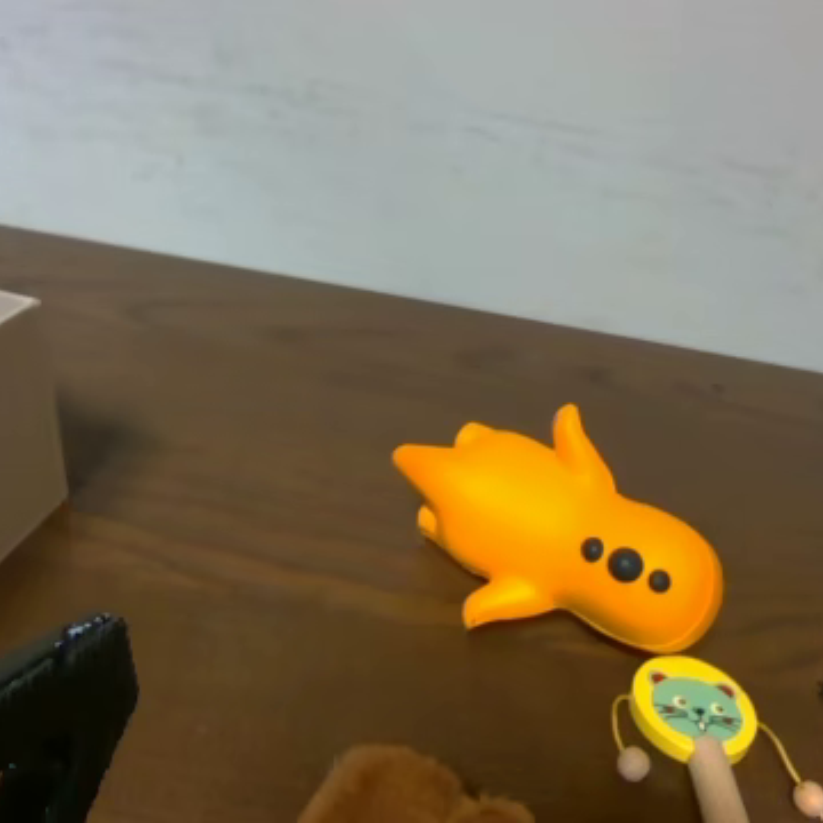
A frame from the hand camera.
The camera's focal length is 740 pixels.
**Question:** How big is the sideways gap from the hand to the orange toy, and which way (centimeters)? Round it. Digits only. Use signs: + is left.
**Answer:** -4

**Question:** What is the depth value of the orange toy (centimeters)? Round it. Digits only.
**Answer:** 30

